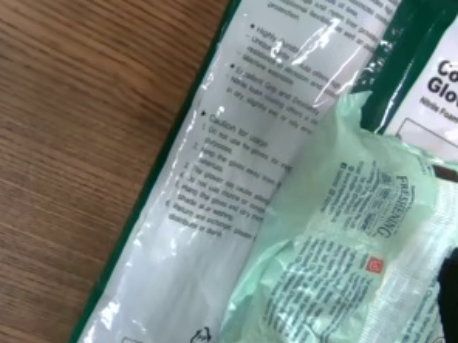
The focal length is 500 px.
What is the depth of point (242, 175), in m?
0.184
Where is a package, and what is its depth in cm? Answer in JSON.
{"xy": [376, 207], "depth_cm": 15.1}
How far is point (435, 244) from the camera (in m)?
0.156
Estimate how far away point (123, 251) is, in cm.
18.3
